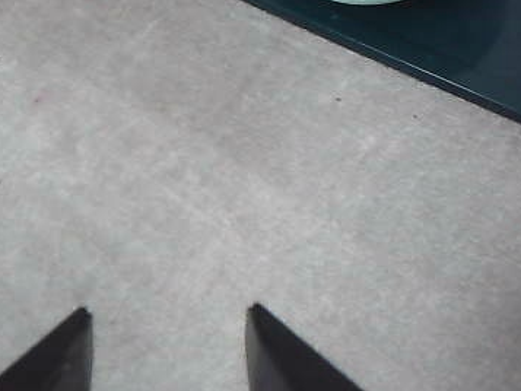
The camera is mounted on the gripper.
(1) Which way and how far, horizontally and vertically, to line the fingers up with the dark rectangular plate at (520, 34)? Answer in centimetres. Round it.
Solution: right by 15 and up by 2
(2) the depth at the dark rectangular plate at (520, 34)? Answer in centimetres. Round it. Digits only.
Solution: 29
